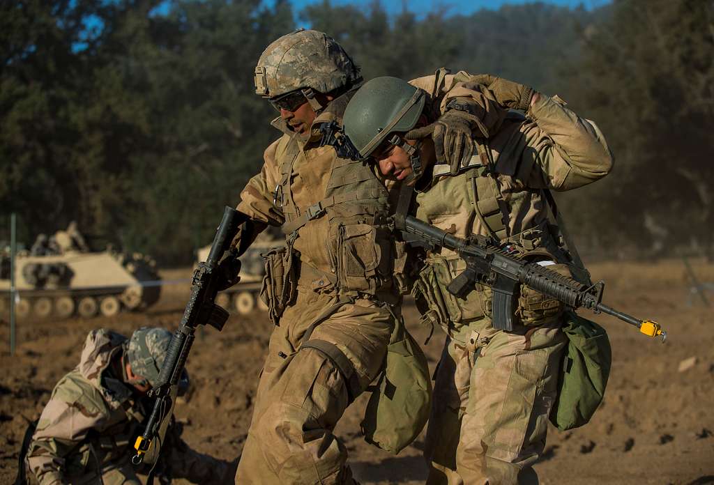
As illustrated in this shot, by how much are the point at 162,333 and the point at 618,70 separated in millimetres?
30282

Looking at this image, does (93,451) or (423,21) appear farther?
(423,21)

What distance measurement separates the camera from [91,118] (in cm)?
3719

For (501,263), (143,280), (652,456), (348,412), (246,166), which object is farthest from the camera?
(246,166)

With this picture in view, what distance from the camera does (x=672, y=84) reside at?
103 feet

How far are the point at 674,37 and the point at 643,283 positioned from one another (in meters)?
10.8

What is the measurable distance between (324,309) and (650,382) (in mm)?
6649

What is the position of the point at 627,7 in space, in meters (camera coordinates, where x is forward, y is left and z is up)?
(35.34, -10.79, 9.40)

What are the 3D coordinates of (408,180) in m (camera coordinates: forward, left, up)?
(4.20, -0.25, 0.30)

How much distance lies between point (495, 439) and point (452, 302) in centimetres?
69

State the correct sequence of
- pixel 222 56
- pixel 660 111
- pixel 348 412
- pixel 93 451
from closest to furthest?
pixel 93 451, pixel 348 412, pixel 660 111, pixel 222 56

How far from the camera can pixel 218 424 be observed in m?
8.55

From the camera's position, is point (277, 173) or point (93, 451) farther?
point (93, 451)

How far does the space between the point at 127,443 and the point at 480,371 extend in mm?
2799

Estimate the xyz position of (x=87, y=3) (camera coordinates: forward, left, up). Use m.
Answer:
(44.97, 13.69, 12.13)

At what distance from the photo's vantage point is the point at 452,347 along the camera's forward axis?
4.52 m

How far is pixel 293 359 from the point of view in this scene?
3943 millimetres

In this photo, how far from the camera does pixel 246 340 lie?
14344mm

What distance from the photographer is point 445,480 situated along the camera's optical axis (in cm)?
445

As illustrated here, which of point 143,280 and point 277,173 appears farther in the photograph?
point 143,280

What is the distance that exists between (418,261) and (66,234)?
55.7ft

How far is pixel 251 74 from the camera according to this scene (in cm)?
4906

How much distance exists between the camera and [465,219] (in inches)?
166
